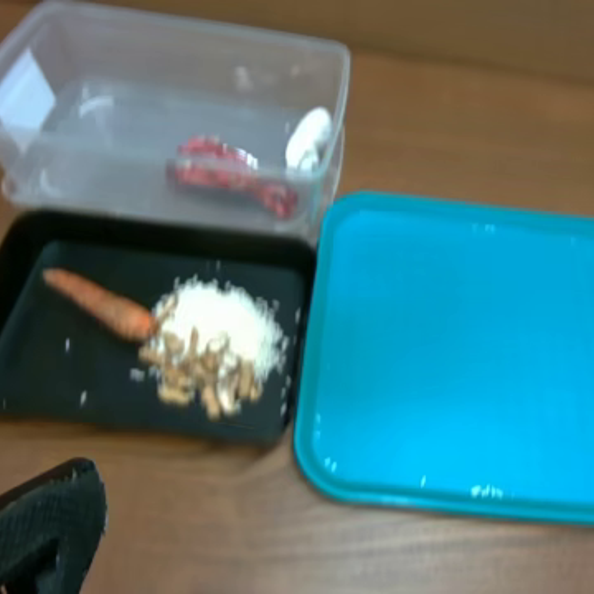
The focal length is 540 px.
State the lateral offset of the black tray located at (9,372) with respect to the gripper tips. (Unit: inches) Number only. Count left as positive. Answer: 11.2
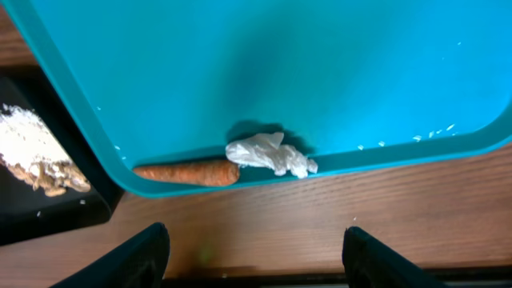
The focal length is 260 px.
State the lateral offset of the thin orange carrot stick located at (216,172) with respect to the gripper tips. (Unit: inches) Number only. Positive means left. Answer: 1.6
